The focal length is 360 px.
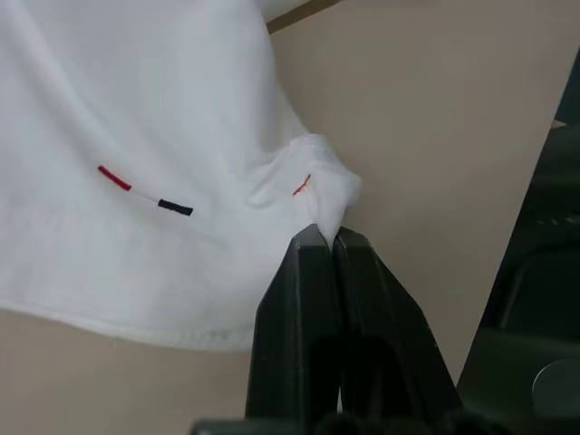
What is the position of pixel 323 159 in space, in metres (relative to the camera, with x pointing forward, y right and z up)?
(0.104, 0.009, 0.017)

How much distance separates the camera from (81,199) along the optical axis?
124 millimetres

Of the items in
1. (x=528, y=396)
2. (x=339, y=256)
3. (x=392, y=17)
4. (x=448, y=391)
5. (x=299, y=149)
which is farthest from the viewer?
(x=528, y=396)

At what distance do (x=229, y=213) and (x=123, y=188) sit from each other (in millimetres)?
41

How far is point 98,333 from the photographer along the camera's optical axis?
0.369ft

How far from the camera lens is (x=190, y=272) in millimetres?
113

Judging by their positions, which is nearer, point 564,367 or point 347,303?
point 347,303

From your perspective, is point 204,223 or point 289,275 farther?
point 204,223

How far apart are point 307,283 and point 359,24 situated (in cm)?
16.7

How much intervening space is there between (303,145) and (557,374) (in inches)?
10.51

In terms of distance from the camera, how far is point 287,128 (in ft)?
0.443

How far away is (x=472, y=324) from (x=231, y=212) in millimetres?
98

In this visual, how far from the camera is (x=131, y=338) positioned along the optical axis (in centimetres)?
10.6

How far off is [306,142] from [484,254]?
0.285ft

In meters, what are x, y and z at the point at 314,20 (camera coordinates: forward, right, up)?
(0.190, 0.012, 0.106)

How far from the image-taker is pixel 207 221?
12.0 centimetres

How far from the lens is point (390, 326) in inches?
2.43

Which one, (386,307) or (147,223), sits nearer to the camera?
(386,307)

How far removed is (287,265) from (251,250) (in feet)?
0.132

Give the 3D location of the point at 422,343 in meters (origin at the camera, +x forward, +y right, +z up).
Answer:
(0.061, 0.022, -0.022)

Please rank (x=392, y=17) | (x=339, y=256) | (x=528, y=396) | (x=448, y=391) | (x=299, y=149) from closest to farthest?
(x=448, y=391)
(x=339, y=256)
(x=299, y=149)
(x=392, y=17)
(x=528, y=396)

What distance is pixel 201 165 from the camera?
0.127 metres

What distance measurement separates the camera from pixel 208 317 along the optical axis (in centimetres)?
10.4
